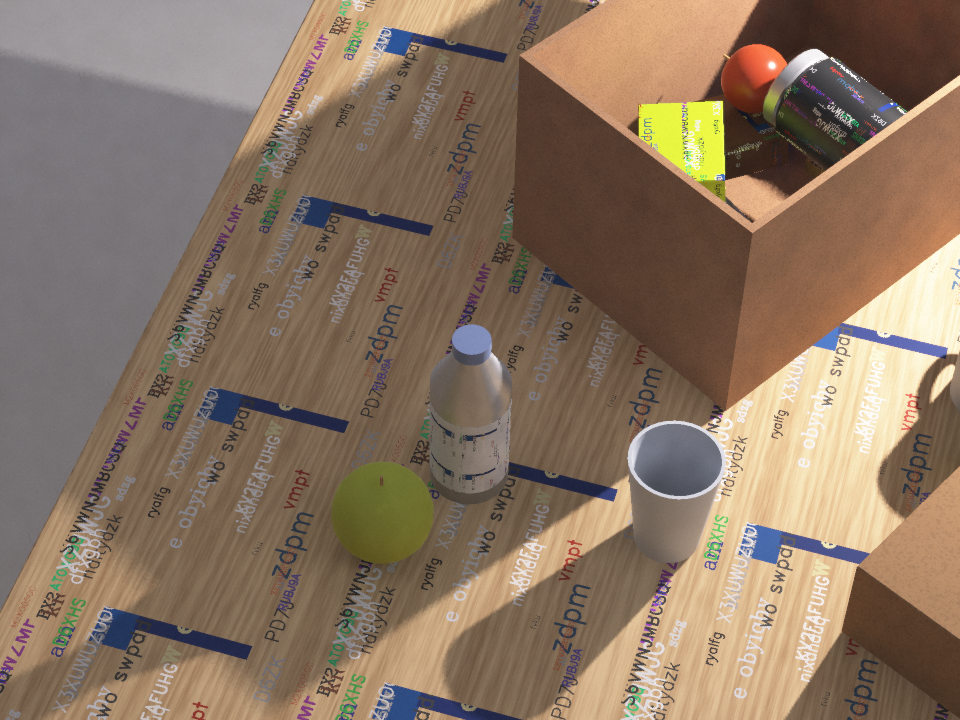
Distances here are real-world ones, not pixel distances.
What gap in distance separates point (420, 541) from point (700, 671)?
0.24 meters

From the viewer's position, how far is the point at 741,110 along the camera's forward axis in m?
2.13

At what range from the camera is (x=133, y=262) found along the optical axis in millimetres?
3094

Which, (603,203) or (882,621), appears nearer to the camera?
(882,621)

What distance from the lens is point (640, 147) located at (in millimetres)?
1920

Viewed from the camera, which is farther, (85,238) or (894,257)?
(85,238)

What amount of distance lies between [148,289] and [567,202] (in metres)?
1.13

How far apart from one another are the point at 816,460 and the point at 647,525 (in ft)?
0.61

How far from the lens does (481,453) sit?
1.92 metres

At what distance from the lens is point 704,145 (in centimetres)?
205.9

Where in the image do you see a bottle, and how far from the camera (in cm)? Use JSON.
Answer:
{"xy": [470, 419], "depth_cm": 188.4}

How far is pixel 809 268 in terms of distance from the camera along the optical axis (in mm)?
1979

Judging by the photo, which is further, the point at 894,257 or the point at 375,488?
the point at 894,257

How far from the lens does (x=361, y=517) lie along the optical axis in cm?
188.2

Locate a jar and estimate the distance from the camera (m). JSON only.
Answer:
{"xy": [826, 108], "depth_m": 2.042}

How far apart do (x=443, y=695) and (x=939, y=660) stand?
1.222 ft

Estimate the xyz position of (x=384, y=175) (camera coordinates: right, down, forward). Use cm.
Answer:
(-8.6, -16.6, 219.9)

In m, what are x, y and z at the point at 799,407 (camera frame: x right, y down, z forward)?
(0.266, 0.040, 2.038)

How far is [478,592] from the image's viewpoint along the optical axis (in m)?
1.92
